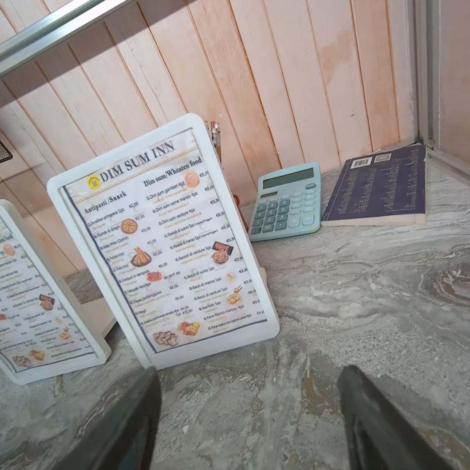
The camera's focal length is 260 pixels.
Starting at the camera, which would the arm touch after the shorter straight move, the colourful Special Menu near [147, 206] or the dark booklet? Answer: The colourful Special Menu
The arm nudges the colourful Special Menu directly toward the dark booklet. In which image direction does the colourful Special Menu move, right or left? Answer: Right
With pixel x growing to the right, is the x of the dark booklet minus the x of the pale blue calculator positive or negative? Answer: Positive
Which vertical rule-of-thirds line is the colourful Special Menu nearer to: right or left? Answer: Left
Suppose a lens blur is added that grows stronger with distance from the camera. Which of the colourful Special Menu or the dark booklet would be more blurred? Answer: The dark booklet
